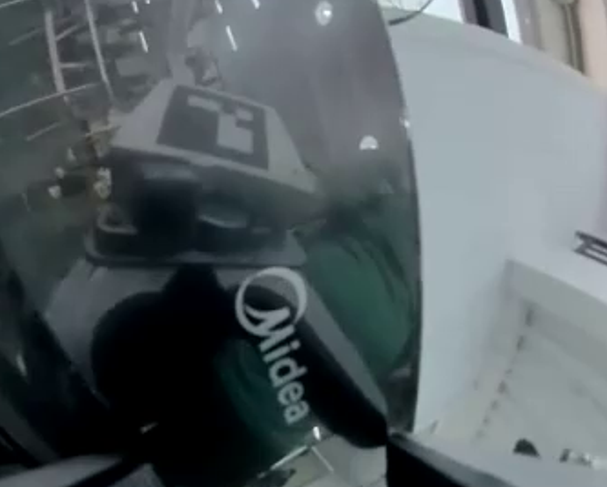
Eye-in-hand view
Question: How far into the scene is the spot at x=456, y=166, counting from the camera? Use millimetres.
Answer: 1122

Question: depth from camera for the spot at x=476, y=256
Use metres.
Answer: 1.32

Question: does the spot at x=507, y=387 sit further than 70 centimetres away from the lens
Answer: yes

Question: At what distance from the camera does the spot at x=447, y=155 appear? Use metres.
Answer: 1.09

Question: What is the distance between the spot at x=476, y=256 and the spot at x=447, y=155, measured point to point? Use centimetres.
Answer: 55

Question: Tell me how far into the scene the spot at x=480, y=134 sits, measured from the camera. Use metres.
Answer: 1.13

